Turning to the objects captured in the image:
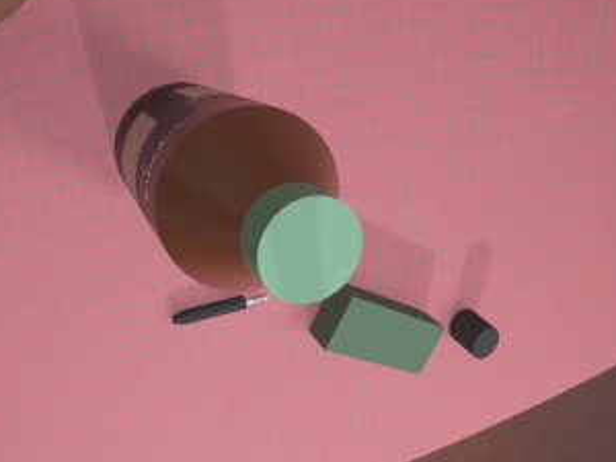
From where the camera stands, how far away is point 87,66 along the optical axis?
232 millimetres

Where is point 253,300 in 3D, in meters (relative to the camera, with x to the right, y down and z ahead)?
(-0.030, 0.039, 0.304)

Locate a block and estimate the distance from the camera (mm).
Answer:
[376,329], 327 mm

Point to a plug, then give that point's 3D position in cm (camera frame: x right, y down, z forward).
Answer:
(214, 309), at (-5.1, 4.2, 29.3)

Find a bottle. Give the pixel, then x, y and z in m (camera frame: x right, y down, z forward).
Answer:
[239,191], at (-0.019, -0.011, 0.151)

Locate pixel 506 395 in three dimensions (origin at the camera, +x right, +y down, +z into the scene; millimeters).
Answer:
(181, 136, 457)

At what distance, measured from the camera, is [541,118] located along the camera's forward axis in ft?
1.186

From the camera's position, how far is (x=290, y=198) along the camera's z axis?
5.41 inches

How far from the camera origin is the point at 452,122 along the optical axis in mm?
330

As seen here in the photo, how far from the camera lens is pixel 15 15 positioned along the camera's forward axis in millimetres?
210

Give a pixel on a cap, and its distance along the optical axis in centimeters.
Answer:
(473, 333), 36.8 centimeters

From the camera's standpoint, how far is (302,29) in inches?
10.69

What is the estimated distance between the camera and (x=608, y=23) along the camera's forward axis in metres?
0.364

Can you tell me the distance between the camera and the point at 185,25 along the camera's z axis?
246mm
